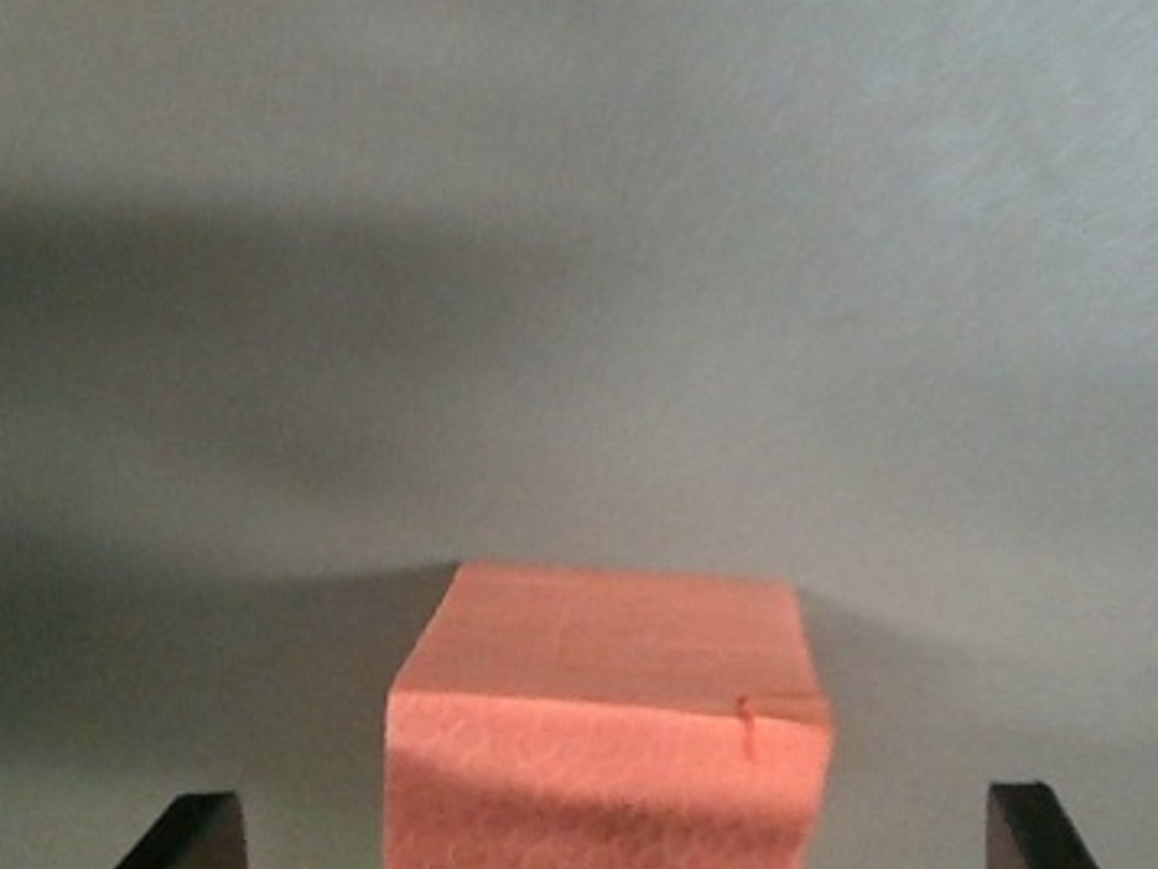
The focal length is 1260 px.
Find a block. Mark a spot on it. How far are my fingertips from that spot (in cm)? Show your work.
Where the fingertips would meet: at (619, 808), depth ≈ 16.4 cm
Block: at (606, 737), depth ≈ 16.4 cm
Forward = object depth - fingertip depth = 16.4 - 16.4 = 0.0 cm
Right of the fingertips ≈ -0.2 cm
Down from the fingertips ≈ -0.9 cm
Distance = √(forward² + right² + down²) = √(0.0² + (-0.2)² + (-0.9)²) = 0.9 cm
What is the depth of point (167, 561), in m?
0.223
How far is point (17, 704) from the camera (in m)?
0.226
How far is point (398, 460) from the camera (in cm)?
22.2
